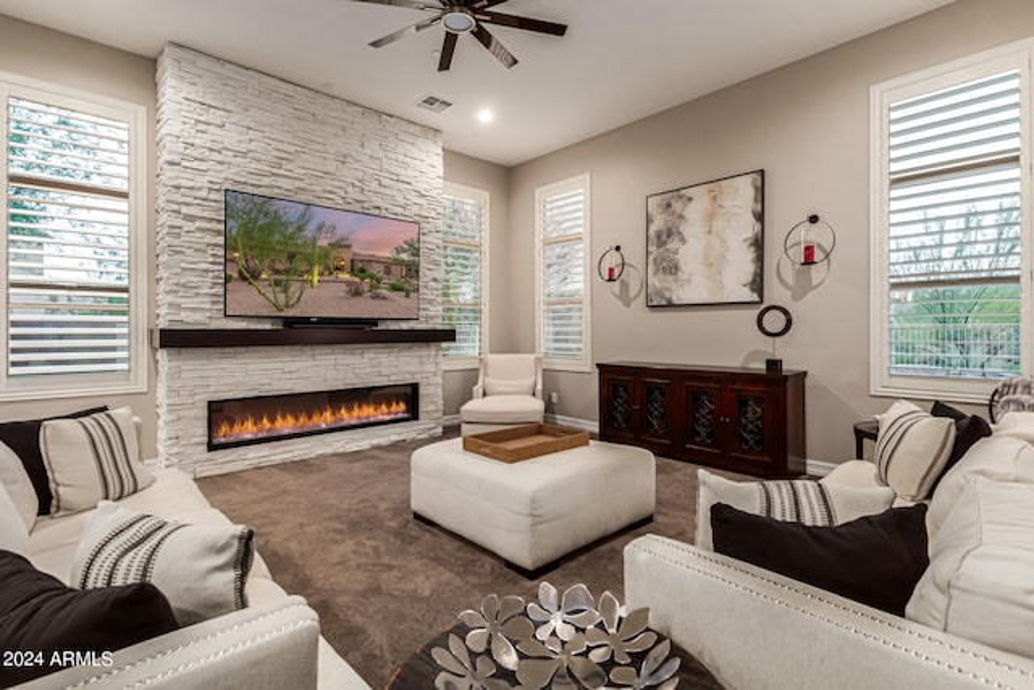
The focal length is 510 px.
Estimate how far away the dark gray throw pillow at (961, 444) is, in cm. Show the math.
Endpoints: (934, 401), (930, 498)
Actual size ≈ 35.7 cm
Size in pixels = √((934 - 930)² + (498 - 401)²) = 97 px
Distance = focal length · actual size / size in pixels = 510 · 35.7 / 97 = 187.7 cm
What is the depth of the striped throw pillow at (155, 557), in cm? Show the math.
Endpoints: (75, 551), (247, 581)
Actual size ≈ 32.5 cm
Size in pixels = √((247 - 75)² + (581 - 551)²) = 175 px
Distance = focal length · actual size / size in pixels = 510 · 32.5 / 175 = 94.7 cm
